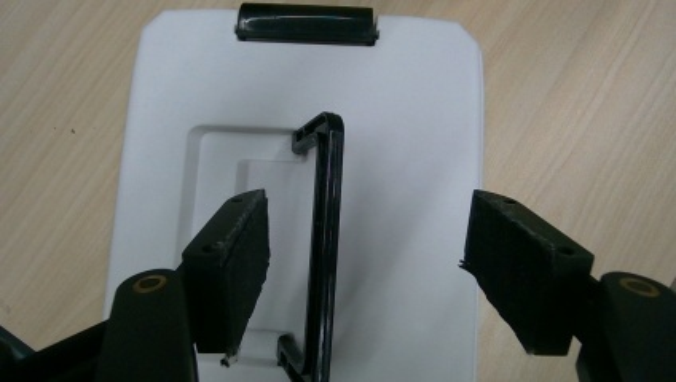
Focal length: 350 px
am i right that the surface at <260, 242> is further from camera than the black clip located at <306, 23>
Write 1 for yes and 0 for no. 0
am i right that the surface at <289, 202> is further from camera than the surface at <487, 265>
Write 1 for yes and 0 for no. 1
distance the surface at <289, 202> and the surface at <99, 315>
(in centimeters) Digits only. 12.6
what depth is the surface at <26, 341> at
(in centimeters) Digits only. 18.8
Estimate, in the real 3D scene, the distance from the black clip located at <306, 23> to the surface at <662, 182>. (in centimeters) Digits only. 20.5
